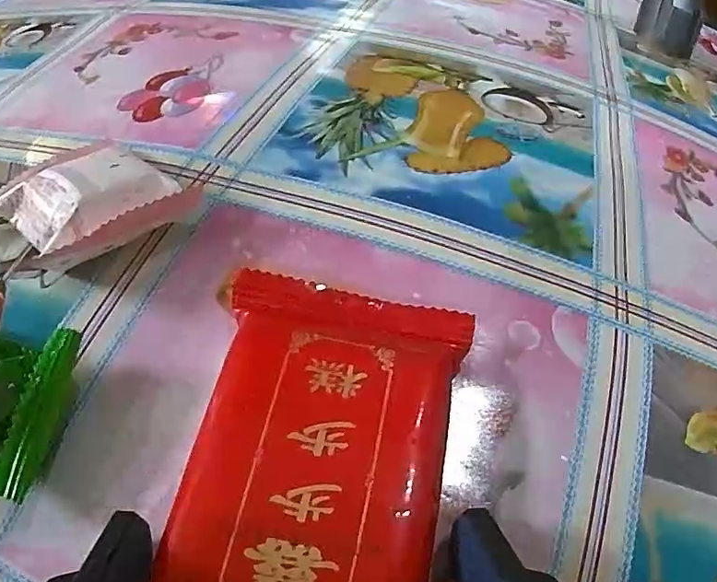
The picture puts the surface at 632,193 at a depth of 212 millimetres.
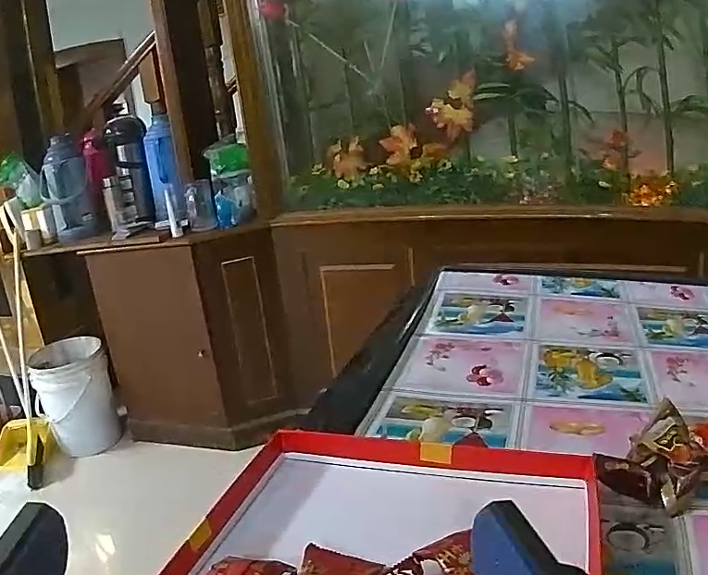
The picture puts the surface at 139,166 at a depth of 1822 millimetres.
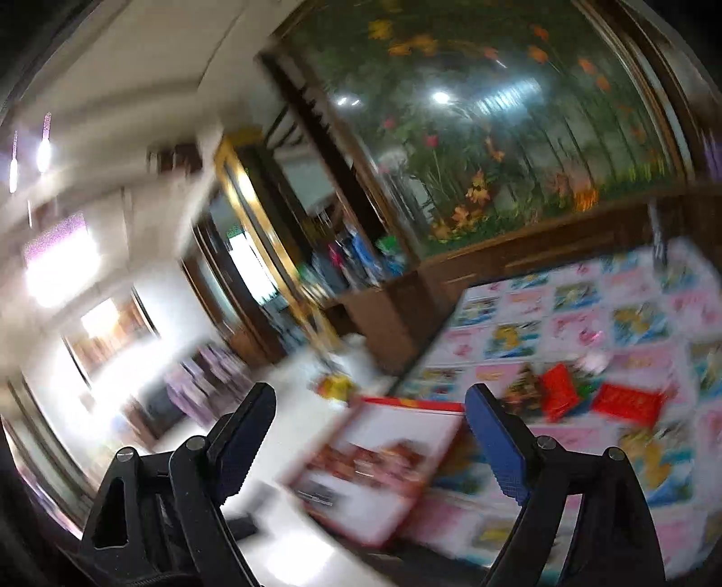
The picture puts the surface at 214,106 at a depth of 1780 millimetres.
